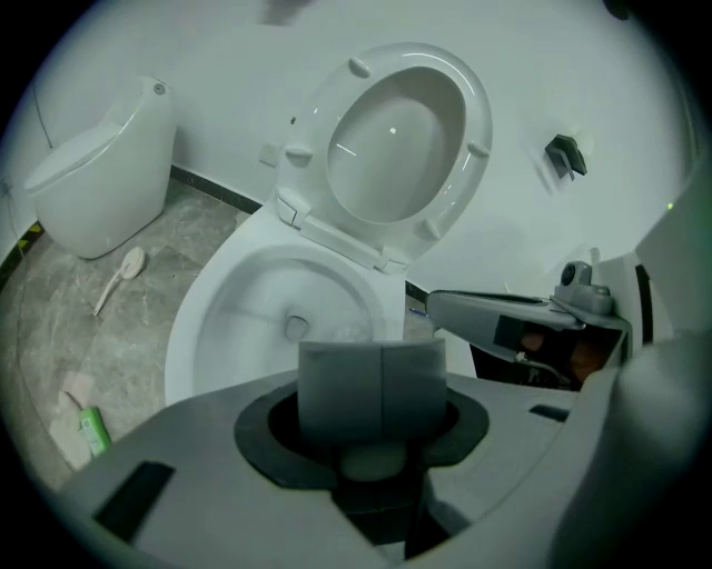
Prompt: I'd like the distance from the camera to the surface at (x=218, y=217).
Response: About 680 millimetres from the camera.

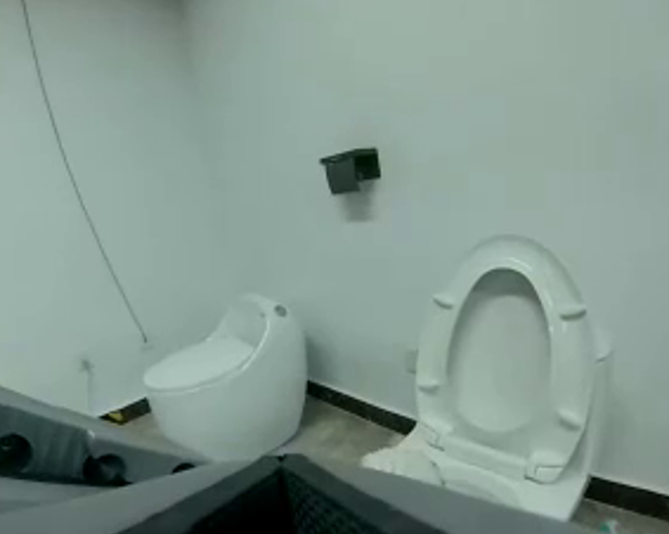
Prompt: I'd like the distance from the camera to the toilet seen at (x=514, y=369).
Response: About 691 millimetres from the camera.

